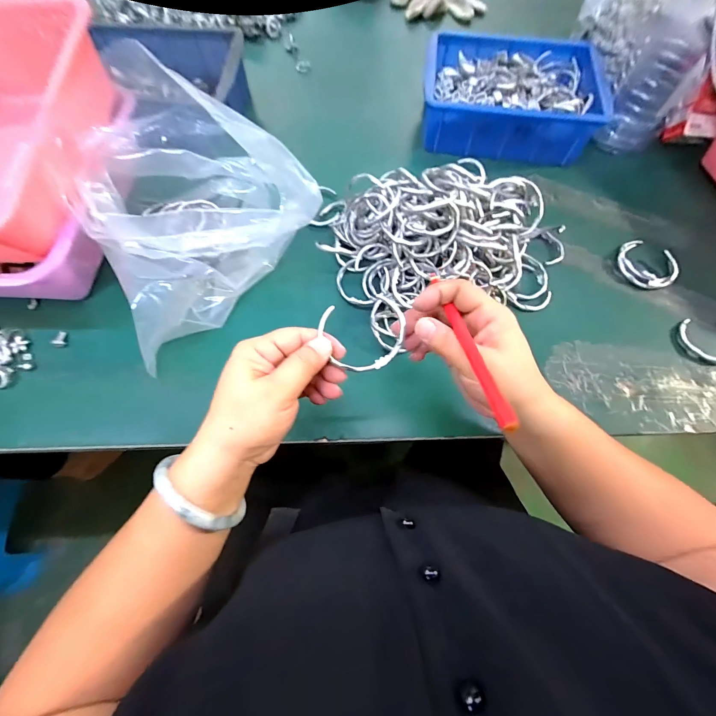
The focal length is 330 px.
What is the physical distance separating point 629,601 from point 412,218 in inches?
13.94

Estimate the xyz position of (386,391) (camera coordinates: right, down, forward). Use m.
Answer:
(0.031, 0.036, 0.357)

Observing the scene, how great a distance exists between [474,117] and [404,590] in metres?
0.535

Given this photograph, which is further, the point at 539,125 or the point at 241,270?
the point at 539,125

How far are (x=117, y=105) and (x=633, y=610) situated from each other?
25.64 inches

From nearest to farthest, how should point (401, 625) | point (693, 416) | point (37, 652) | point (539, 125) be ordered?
point (401, 625) < point (37, 652) < point (693, 416) < point (539, 125)

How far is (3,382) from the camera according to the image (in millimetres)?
340

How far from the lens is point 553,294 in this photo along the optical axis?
399 mm

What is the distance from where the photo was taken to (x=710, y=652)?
0.480 feet

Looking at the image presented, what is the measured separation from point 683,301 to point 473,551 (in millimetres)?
422

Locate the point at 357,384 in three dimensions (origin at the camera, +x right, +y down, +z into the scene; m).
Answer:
(-0.001, 0.028, 0.351)

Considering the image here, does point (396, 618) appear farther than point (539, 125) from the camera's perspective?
No

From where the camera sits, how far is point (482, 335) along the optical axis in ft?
0.796

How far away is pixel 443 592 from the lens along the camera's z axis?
167mm

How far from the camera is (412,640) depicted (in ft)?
0.486

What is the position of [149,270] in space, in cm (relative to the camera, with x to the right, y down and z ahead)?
(-21.0, -8.8, 33.2)

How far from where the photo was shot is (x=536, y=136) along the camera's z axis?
444 millimetres

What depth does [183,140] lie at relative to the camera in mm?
343

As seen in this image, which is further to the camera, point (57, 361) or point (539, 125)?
point (539, 125)

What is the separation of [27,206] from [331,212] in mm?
305

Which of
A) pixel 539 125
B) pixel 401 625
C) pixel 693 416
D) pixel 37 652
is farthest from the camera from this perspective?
pixel 539 125

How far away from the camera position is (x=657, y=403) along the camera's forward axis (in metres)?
0.347

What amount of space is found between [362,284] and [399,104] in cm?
36.3
